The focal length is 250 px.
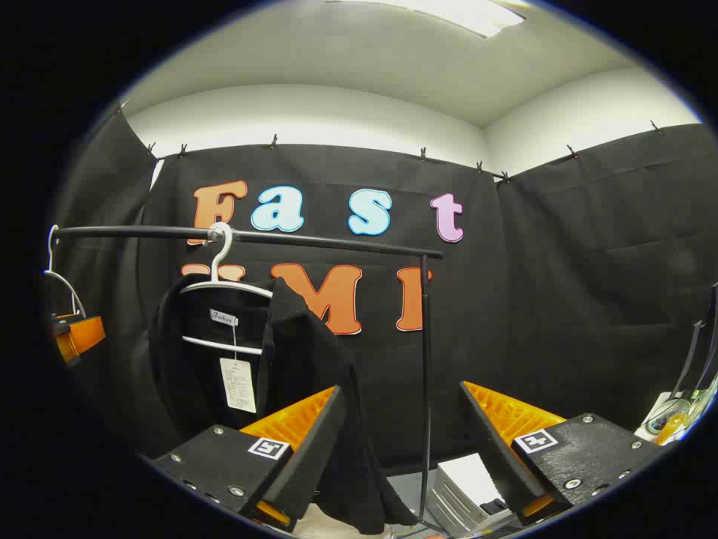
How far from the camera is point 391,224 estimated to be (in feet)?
3.677

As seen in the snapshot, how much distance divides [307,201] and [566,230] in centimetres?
135.6

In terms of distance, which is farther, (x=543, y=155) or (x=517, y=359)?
(x=543, y=155)

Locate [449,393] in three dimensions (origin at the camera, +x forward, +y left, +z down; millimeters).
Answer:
(1025, -454, 744)

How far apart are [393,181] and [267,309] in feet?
3.645

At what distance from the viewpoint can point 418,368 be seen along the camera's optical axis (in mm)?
1015

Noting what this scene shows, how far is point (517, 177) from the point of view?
4.146ft

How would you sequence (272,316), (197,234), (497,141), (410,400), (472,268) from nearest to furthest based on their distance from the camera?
(272,316) < (197,234) < (410,400) < (472,268) < (497,141)

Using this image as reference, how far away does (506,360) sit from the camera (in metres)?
1.115

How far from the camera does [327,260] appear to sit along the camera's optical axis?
40.34 inches

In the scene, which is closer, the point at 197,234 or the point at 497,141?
the point at 197,234

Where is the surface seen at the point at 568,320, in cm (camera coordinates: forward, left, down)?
(79.6, -101.0, 28.0)

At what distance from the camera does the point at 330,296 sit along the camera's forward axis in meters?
0.999

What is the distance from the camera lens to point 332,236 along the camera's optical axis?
106.4 centimetres

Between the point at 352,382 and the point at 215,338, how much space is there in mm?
216

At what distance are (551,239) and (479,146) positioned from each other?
1856 mm

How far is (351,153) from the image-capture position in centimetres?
118.4

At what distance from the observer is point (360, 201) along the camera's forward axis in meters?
1.113

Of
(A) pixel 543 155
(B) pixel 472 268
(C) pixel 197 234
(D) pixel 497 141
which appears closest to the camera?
(C) pixel 197 234

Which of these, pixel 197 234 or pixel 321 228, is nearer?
pixel 197 234

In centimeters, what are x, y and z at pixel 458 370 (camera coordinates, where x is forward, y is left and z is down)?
(106.0, -50.2, 60.1)

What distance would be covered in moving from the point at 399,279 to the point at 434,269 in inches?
7.98

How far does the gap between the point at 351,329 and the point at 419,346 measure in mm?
333
